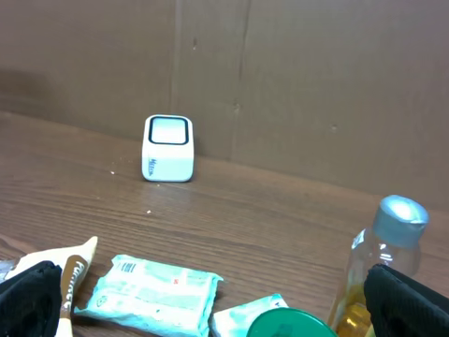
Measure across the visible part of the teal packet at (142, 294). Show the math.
Real span: about 11.6 cm
Endpoints: (96, 285), (211, 309)
Apparent span = sqrt((211 - 96)^2 + (309 - 285)^2) = 117 px
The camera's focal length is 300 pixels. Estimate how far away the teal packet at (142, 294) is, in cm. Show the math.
Depth = focal length * real span / apparent span = 300 * 11.6 / 117 = 29.7 cm
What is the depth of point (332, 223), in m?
0.484
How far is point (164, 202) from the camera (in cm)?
48.5
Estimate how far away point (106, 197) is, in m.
0.478
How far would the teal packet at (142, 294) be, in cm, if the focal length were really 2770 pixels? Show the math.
Depth = focal length * real span / apparent span = 2770 * 11.6 / 117 = 274.6 cm
